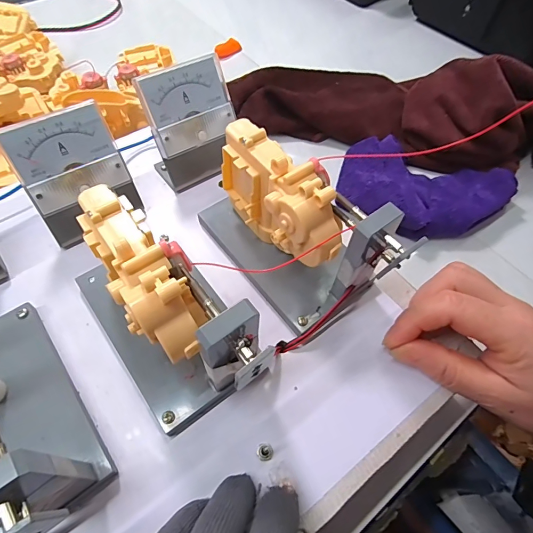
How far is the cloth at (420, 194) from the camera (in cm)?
39.1
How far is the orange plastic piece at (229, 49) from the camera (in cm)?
53.1
